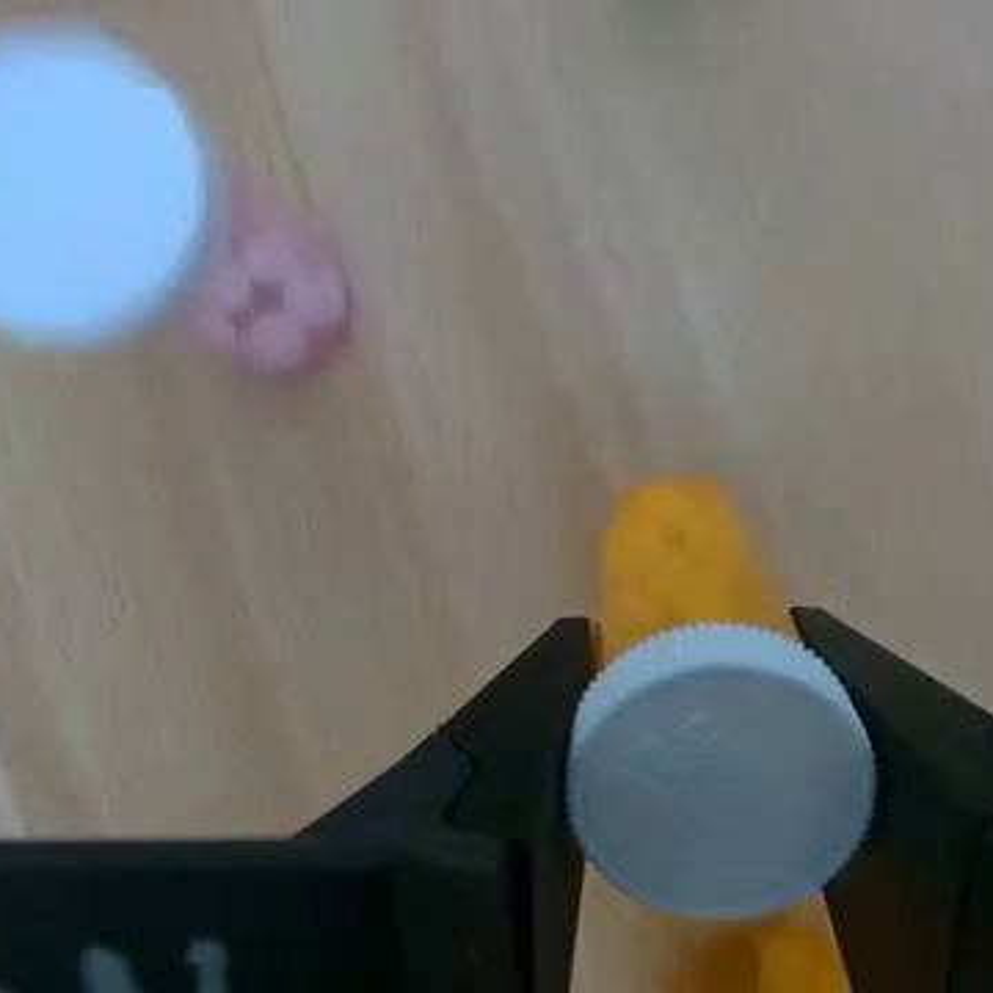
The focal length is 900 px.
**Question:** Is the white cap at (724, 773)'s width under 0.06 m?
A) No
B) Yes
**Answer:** B) Yes

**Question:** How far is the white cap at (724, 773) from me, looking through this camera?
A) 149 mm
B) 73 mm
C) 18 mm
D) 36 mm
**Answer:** B) 73 mm

